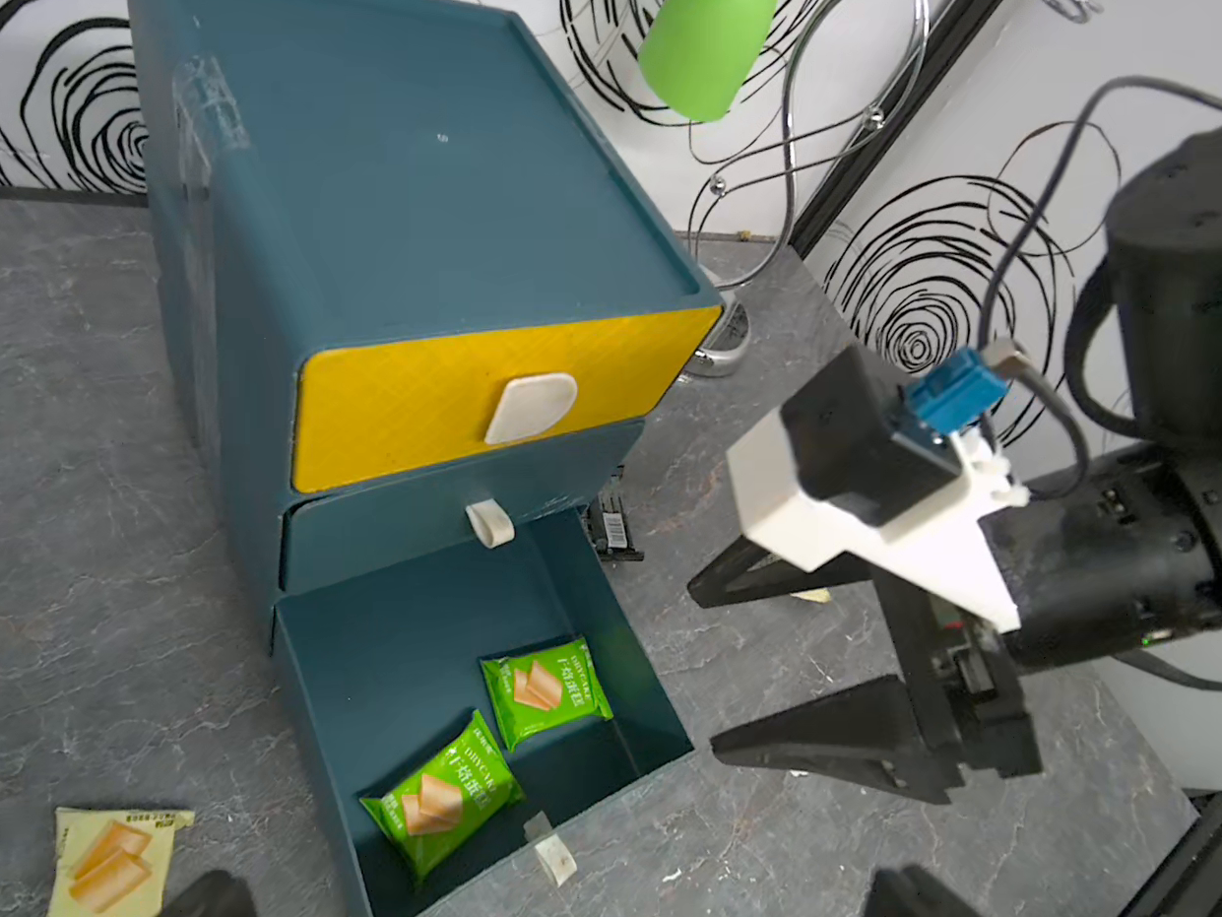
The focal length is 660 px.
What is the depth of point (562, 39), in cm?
57.2
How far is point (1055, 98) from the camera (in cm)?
66.3
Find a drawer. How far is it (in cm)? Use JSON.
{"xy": [391, 521], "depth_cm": 29.0}
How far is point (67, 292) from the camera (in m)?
0.426
